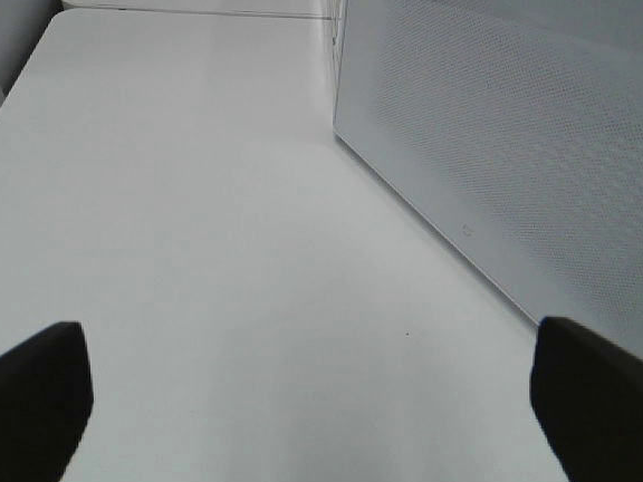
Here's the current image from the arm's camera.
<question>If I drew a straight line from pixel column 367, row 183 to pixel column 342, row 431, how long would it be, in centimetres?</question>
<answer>I get 22.9 centimetres.</answer>
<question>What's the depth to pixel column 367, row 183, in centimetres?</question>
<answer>50.7 centimetres.</answer>
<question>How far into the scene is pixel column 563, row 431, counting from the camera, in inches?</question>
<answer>Close to 4.4 inches.</answer>
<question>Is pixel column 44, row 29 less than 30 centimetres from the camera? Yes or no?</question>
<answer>No.</answer>
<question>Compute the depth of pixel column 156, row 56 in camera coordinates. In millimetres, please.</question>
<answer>I'd say 623 millimetres.</answer>
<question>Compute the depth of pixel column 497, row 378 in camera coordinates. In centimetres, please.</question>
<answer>Pixel column 497, row 378 sits about 39.2 centimetres away.</answer>
